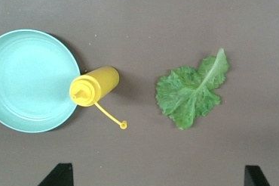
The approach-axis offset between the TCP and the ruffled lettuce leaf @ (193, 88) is 39.1cm.
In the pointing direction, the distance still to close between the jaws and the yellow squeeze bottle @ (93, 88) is 26.2cm.
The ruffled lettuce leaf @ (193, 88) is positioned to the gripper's right.
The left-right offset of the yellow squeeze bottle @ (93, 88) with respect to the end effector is 11.3cm to the left.
